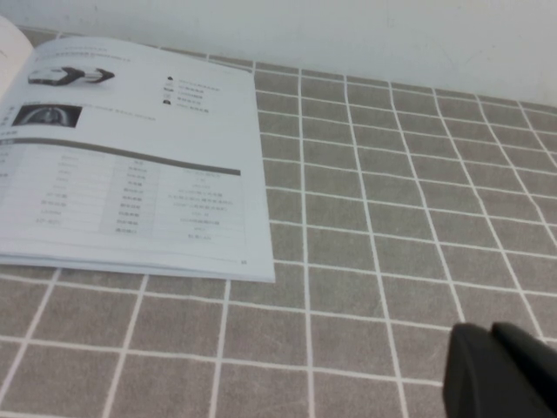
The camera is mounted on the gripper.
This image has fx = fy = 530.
nearest to cam (the spot at (70, 359)|the spot at (218, 52)): spot at (70, 359)
the spot at (36, 105) distance from lens (inches): 16
estimated depth of the spot at (143, 16) (inches): 21
the spot at (435, 242)/the spot at (65, 40) farther from lens: spot at (65, 40)
